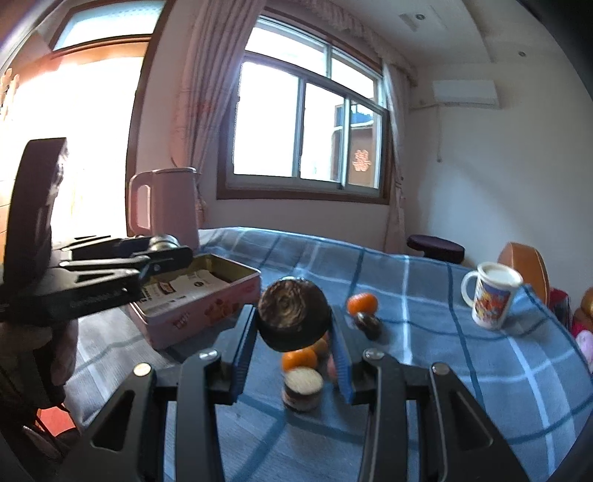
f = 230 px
Q: whether pixel (377, 371) is farther from the viewer than pixel (159, 292)
Write 1 for yes and 0 for no.
A: 0
Q: From this vantage point, how far off is pixel (396, 355)? Use a full sentence.
A: Looking through the camera, pixel (396, 355) is about 0.24 metres away.
Q: Pixel (429, 154) is how far from the camera? Use a full sentence.
A: Relative to the camera, pixel (429, 154) sits at a depth of 2.06 metres.
Q: Is the distance from the camera to pixel (262, 165) greater than the distance to pixel (464, 211)? Write 1 for yes and 0 for no.
A: 0
Q: I need the actual distance from pixel (159, 292) to pixel (377, 371), not the on-screen one. Use a full sentence.
A: The distance separating pixel (159, 292) and pixel (377, 371) is roughly 0.38 metres.
